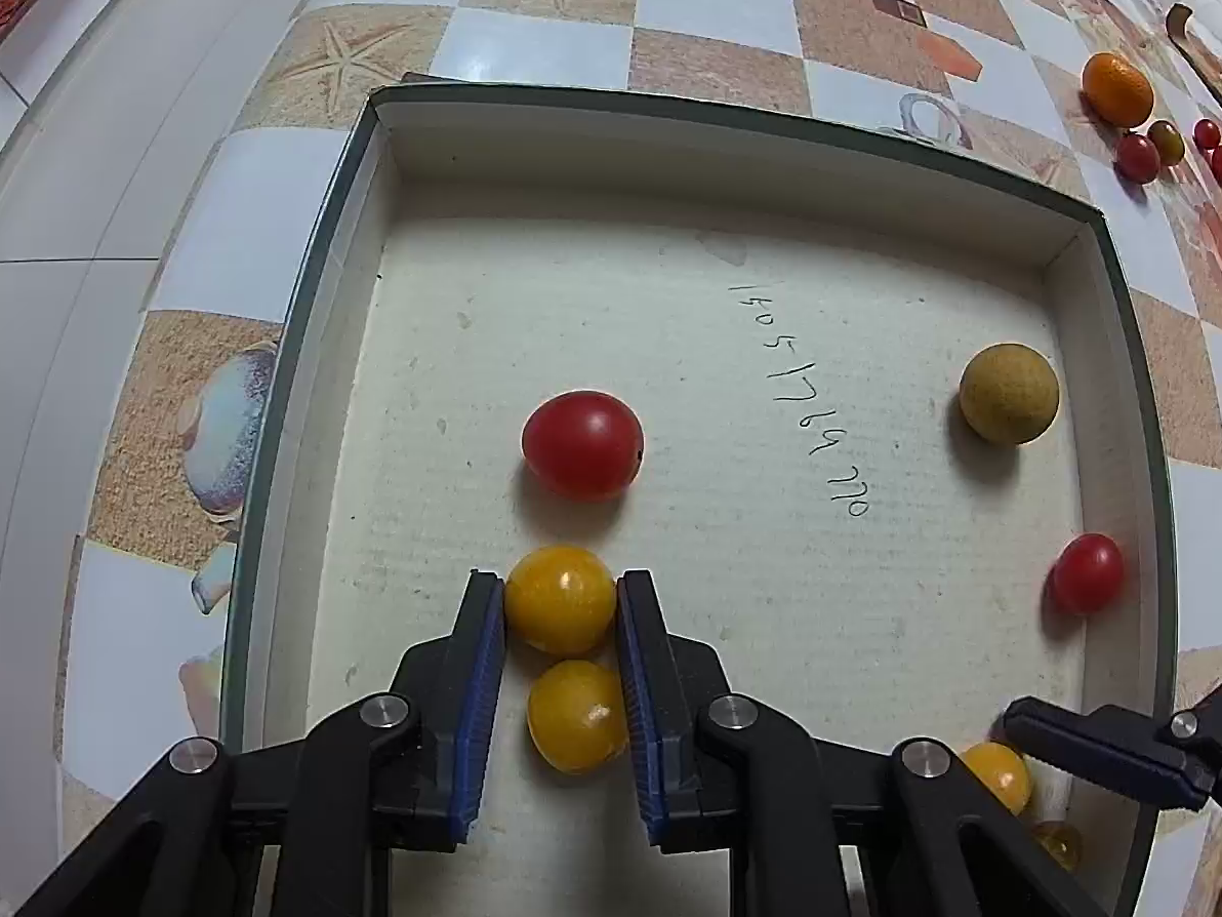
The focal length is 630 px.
- In this gripper camera view, is the red tomato seen at column 581, row 442 narrow enough to fit between fingers that open to 0.045 m? (Y/N)
- Y
- which way does the red tomato seen at column 581, row 442 move in the image to get to the shallow white tray seen at column 513, row 247, up or down?
- up
